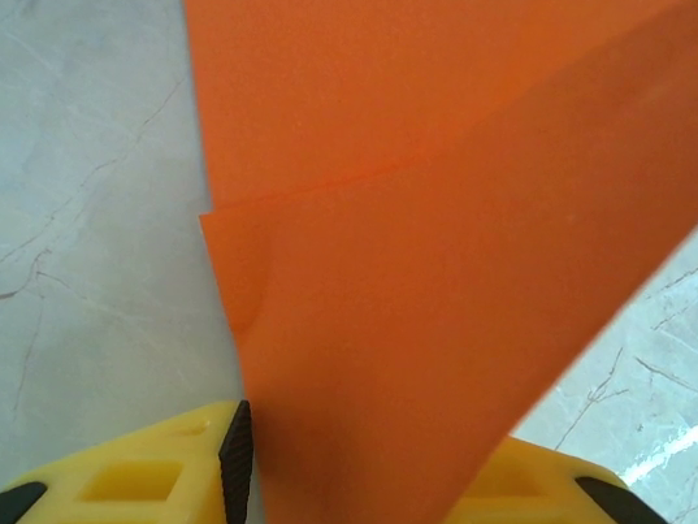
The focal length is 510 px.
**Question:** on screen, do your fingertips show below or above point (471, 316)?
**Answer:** below

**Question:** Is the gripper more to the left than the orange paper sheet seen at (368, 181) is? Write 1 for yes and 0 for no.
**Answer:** 1

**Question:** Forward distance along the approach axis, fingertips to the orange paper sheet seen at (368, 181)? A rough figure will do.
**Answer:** approx. 19 millimeters

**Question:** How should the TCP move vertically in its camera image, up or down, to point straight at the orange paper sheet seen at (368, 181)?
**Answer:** up

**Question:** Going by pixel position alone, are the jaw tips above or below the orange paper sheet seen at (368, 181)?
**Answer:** below

